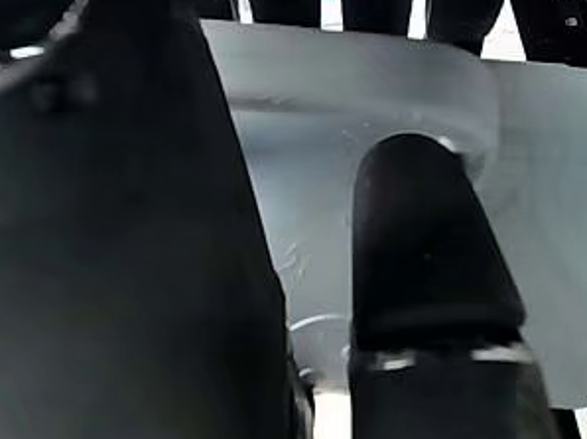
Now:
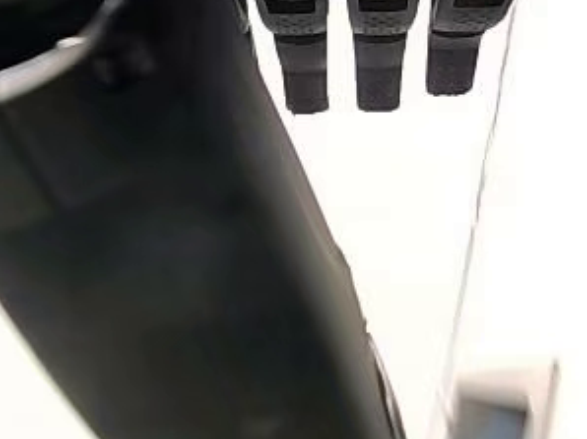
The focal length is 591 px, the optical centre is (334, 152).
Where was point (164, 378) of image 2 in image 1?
on the gripper
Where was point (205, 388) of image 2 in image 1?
on the gripper
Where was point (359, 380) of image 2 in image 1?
on the gripper
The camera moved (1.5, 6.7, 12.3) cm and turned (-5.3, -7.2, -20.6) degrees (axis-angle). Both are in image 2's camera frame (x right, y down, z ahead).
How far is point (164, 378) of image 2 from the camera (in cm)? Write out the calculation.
Match in image 1: it moves with the camera, so can't triangulate
Depth by eye ≈ 6.5 cm
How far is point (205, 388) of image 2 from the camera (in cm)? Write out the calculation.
Match in image 1: it moves with the camera, so can't triangulate
Depth by eye ≈ 6.7 cm
